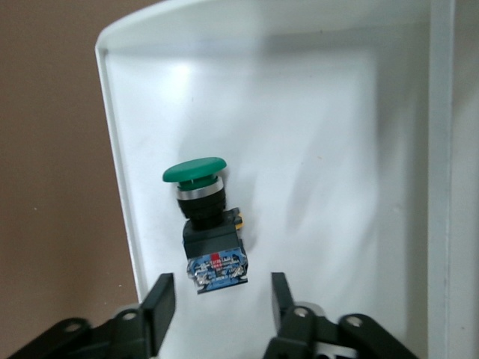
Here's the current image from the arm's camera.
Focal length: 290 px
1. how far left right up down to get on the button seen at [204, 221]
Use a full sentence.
Depth aside, aligning with the button seen at [204, 221] needs a move of 1.7cm left and 2.0cm up.
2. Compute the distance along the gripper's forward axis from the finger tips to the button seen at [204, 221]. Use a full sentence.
The along-axis distance from the fingertips to the button seen at [204, 221] works out to 6.9cm.
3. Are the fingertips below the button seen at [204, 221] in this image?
Yes.
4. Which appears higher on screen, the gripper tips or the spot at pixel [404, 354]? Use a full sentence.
The gripper tips are higher in the image.
